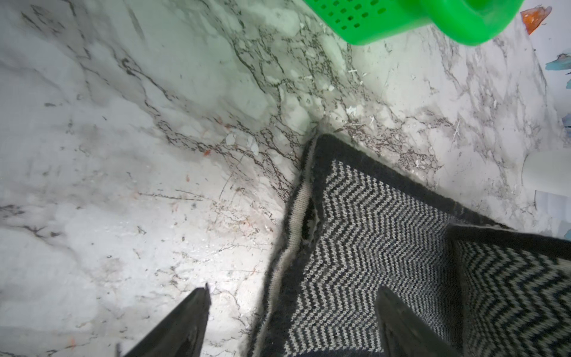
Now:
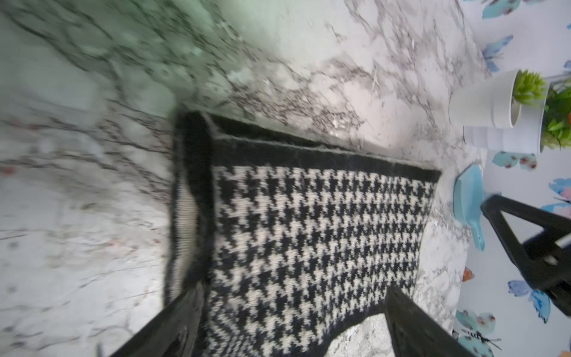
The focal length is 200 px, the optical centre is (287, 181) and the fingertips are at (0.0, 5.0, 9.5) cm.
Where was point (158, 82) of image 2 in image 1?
[302, 107]
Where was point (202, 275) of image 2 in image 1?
[300, 271]
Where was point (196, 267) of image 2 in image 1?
[294, 261]
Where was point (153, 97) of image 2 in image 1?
[296, 117]
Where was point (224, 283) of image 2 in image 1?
[313, 282]
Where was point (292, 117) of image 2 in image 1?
[384, 151]
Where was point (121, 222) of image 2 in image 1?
[254, 207]
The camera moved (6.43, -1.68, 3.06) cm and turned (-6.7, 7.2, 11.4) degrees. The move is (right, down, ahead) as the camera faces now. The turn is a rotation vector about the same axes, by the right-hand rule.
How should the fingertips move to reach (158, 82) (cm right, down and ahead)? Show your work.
Same point in image 1: (302, 107)
Lens distortion: small
With the camera's turn undone = (302, 107) rotated by (6.7, -7.2, -11.4) degrees = (259, 80)
Parallax in x = 259 - 158 = 101 px
Pixels from centre = 259 - 287 = -28 px
Depth = (focal length * move right - pixels from centre * move ahead) / parallax = (200 * 6.43 - (-28) * 3.06) / 101 = (1286 - (-85.68)) / 101 = 1371.68 / 101 = 13.6 cm
Right of the camera ≈ -8.8 cm
Down from the camera ≈ -6.4 cm
Offset = (right, down, depth) - fingertips = (-8.8, -6.4, 13.6) - (0.0, 5.0, 9.5) = (-8.8, -11.4, 4.1) cm
Between the fingers? no
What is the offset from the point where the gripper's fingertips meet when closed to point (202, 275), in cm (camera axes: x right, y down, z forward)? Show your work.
Same point in image 1: (300, 271)
Lens distortion: small
With the camera's turn undone = (300, 271) rotated by (6.7, -7.2, -11.4) degrees = (289, 242)
Parallax in x = 289 - 202 = 87 px
Pixels from centre = 289 - 287 = 2 px
Depth = (focal length * move right - pixels from centre * move ahead) / parallax = (200 * 6.43 - 2 * 3.06) / 87 = (1286 - 6.12) / 87 = 1279.88 / 87 = 14.7 cm
Right of the camera ≈ -6.3 cm
Down from the camera ≈ 6.5 cm
Offset = (right, down, depth) - fingertips = (-6.3, 6.5, 14.7) - (0.0, 5.0, 9.5) = (-6.3, 1.5, 5.2) cm
Between the fingers? no
